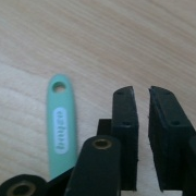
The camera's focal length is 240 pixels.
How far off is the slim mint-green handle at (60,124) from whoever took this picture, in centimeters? 13.0 centimeters.
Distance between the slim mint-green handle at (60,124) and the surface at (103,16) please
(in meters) 0.079 meters.
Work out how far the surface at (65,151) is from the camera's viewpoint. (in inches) 4.9 inches.
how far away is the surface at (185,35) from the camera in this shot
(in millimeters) 155 millimeters.
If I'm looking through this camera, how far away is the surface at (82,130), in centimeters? 13.2 centimeters.
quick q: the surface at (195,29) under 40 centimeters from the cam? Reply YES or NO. YES.
